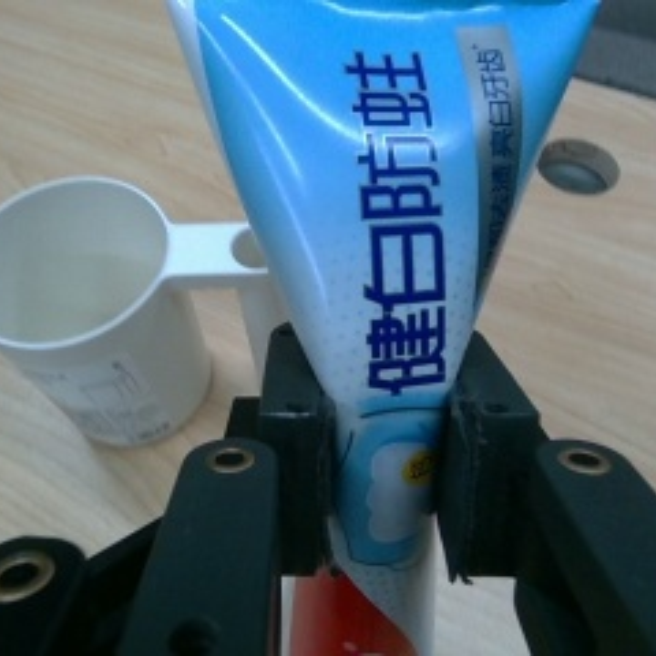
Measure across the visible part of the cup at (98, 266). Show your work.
Physical span ≈ 10.3 cm
Edge pixels: (23, 194), (209, 371)
Apparent span = √((209 - 23)² + (371 - 194)²) = 257 px
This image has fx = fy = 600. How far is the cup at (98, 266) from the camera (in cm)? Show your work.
Distance from the camera = focal length × physical span / apparent span = 600 × 10.3 / 257 = 24.0 cm
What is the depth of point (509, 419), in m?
0.075
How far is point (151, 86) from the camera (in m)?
0.408
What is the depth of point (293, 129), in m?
0.072
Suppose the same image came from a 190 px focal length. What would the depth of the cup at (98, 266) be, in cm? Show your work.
Distance from the camera = focal length × physical span / apparent span = 190 × 10.3 / 257 = 7.6 cm
